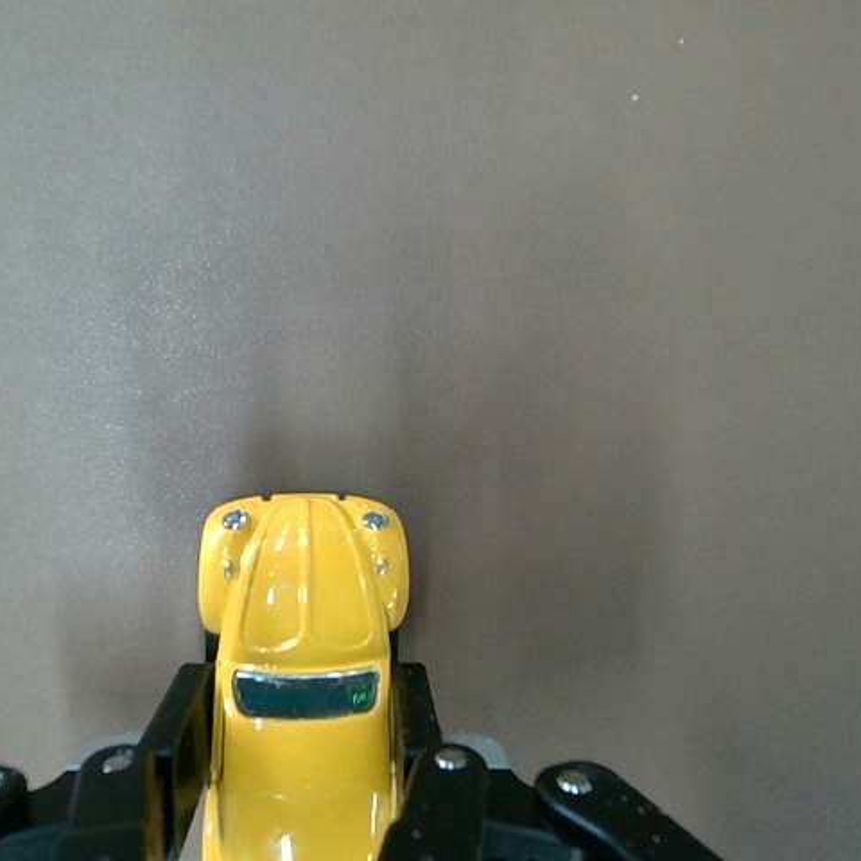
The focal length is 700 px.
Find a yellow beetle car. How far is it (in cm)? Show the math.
Pixel: (305, 573)
Edge pixels: (216, 677), (390, 677)
Size in pixels = 390 - 216 = 174 px
Actual size: about 3.3 cm
Depth = focal length * actual size / size in pixels = 700 * 3.3 / 174 = 13.3 cm
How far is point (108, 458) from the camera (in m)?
0.165
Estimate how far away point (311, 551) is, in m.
0.138
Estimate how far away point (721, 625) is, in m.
0.177
